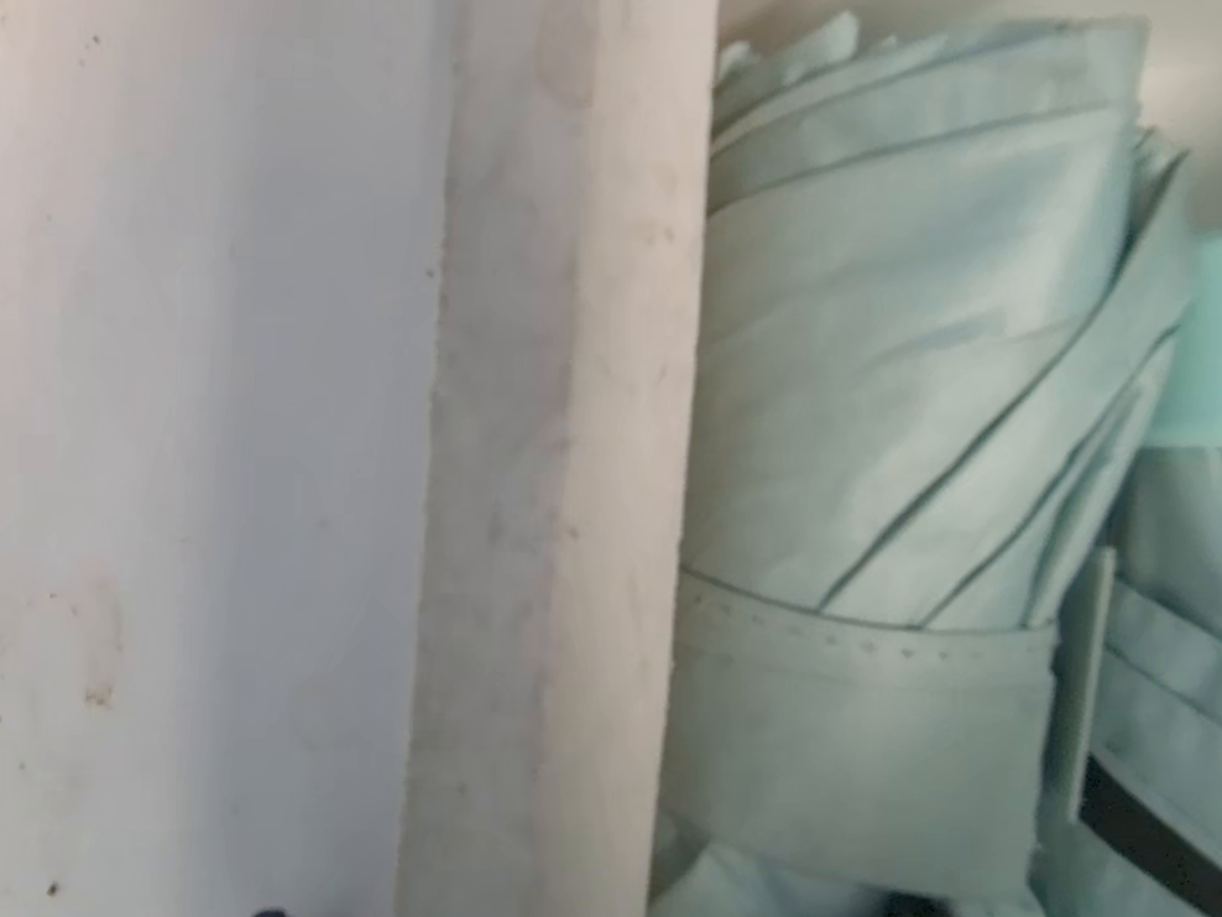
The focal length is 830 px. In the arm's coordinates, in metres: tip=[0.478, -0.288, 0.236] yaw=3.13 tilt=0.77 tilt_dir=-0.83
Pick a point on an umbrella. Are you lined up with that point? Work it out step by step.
Umbrella: pixel (945, 253)
Spot straight below the gripper: (598, 900)
Offset right in the picture ≈ 0.038 m
Offset up in the picture ≈ 0.066 m
Picture right, in the arm's axes = (cos(yaw), sin(yaw)) = (cos(3.13), sin(3.13)) = (-1.000, 0.012)
Picture up, in the arm's axes = (-sin(yaw), cos(yaw)) = (-0.012, -1.000)
Move = offset right × picture right + offset up × picture up = 0.038 × (-1.000, 0.012) + 0.066 × (-0.012, -1.000) = (-0.039, -0.066) m
Target = tip + move = (0.478, -0.288) + (-0.039, -0.066) = (0.439, -0.354) m
Length of the move = √((-0.039)² + (-0.066)²) = 0.077 m
Lined up (within 0.02 m)? 0.077 ≥ 0.02, so no
